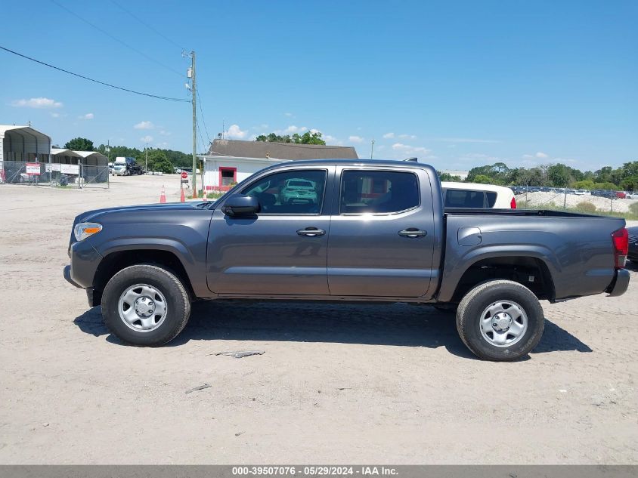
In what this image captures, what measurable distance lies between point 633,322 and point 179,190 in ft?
129

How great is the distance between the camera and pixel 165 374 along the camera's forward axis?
458cm

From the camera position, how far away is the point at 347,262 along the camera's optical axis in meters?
5.07

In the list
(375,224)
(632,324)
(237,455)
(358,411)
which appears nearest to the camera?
(237,455)

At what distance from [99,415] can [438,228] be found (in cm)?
335

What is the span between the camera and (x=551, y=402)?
4.22m

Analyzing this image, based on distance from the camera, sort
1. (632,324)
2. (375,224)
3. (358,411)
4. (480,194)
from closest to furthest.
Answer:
(358,411) → (375,224) → (632,324) → (480,194)

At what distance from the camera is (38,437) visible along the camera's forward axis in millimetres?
3481

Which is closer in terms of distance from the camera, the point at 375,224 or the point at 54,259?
the point at 375,224

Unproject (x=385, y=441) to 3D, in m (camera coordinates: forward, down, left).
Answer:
(3.54, 1.39, -0.46)

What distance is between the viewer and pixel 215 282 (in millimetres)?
5183

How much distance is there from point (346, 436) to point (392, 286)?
6.01 feet

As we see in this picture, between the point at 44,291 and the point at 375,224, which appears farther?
the point at 44,291

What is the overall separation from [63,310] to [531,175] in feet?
212

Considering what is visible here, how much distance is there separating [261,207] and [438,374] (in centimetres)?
236

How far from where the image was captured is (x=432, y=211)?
508 centimetres

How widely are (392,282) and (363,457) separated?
2.05 m

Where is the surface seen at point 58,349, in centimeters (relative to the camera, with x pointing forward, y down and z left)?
(508, 109, 257)

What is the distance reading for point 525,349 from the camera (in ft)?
16.6

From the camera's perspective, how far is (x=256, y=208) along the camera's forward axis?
5.04 metres

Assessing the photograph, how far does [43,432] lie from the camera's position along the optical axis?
3551 mm

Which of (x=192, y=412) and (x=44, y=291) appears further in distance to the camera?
(x=44, y=291)

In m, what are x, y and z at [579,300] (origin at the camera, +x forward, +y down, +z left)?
(7.78, 0.94, -3.93)
